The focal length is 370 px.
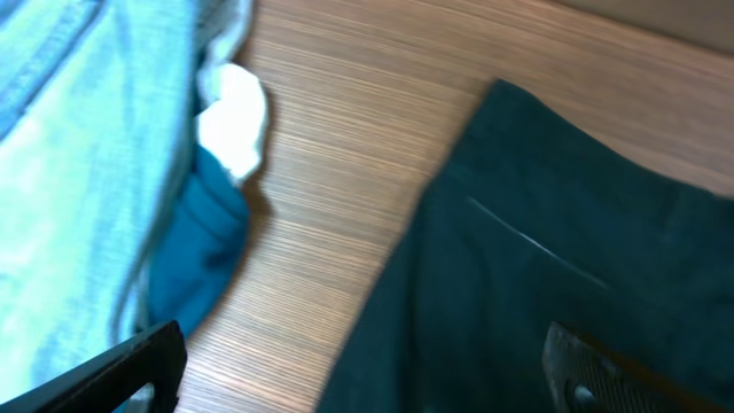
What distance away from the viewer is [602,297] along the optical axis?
28.5cm

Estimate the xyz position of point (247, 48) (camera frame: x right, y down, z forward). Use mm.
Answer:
(-102, -134, 313)

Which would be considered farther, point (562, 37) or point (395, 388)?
point (562, 37)

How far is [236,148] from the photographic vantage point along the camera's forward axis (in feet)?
0.922

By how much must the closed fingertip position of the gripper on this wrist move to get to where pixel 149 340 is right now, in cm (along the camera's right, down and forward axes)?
(-4.7, -0.5, -1.5)

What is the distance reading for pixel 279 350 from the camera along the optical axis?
28.8 cm

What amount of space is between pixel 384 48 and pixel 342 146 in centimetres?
9.0

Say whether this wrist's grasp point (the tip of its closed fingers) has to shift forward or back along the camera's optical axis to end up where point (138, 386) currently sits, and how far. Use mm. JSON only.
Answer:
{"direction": "back", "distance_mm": 19}

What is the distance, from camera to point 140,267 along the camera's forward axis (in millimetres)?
250

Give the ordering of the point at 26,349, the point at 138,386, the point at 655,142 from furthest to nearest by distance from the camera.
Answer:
1. the point at 655,142
2. the point at 26,349
3. the point at 138,386

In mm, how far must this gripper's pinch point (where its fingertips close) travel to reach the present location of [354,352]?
205

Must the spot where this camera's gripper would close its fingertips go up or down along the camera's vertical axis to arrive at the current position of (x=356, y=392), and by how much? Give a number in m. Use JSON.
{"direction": "down", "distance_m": 0.106}

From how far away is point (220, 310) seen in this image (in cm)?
29.2

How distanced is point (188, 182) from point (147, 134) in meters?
0.044

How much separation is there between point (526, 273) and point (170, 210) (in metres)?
0.270

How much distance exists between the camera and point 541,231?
292 mm

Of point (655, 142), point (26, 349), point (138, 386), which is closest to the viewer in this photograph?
point (138, 386)

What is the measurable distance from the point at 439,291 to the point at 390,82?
0.174 m

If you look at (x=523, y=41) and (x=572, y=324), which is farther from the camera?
(x=523, y=41)

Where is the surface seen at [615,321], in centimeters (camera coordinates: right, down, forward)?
(19.0, 8.8, 28.2)

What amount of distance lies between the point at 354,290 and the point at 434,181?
0.351 feet

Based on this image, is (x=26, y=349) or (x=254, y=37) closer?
(x=26, y=349)

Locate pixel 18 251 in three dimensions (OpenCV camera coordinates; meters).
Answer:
(-0.250, 0.032, 0.264)

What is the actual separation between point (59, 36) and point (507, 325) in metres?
0.398

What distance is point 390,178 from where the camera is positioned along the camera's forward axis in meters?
0.300

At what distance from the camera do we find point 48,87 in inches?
10.70

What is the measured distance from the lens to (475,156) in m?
0.300
